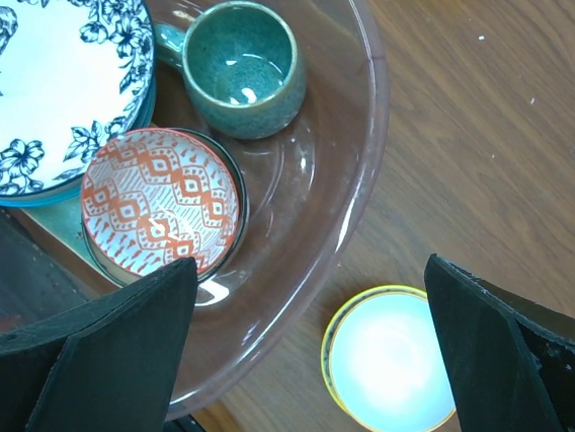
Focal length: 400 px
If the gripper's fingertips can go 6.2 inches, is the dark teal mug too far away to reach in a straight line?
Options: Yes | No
Yes
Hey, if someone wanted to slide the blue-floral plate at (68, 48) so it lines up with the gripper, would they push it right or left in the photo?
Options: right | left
right
